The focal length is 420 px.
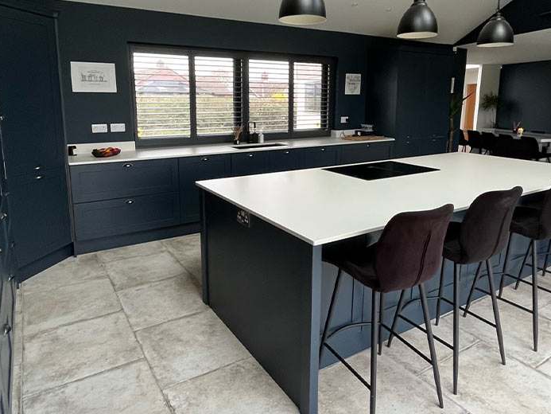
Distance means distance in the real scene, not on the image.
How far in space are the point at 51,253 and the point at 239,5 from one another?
335 centimetres

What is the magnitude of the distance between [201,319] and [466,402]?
1.69 meters

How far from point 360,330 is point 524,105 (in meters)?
9.39

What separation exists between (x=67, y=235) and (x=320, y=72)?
4.07 m

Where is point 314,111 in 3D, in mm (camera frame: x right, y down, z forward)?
(571, -1395, 6236)

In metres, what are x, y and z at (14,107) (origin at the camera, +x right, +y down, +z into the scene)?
(-2.03, -0.77, 3.28)

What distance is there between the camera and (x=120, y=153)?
4.57 m

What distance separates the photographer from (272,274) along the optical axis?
89.0 inches

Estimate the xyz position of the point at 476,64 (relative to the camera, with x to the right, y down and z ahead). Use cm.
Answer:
(482, -340, 1021)

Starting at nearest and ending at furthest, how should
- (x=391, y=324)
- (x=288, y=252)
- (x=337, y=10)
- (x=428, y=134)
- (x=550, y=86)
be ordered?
(x=288, y=252) < (x=391, y=324) < (x=337, y=10) < (x=428, y=134) < (x=550, y=86)

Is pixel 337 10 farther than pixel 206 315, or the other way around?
pixel 337 10

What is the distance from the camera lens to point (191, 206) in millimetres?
4683

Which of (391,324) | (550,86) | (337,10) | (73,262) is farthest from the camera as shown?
(550,86)

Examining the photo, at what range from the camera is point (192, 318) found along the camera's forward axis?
295cm

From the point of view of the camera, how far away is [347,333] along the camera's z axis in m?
2.46

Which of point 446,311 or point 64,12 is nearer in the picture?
point 446,311

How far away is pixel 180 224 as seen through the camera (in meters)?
4.70

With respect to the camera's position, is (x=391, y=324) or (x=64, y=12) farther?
(x=64, y=12)

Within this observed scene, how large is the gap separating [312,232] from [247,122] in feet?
12.8

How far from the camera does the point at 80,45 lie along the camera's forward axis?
14.1ft

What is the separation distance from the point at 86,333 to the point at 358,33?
214 inches

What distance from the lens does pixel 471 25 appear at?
6.59 m

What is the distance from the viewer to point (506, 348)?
2616mm
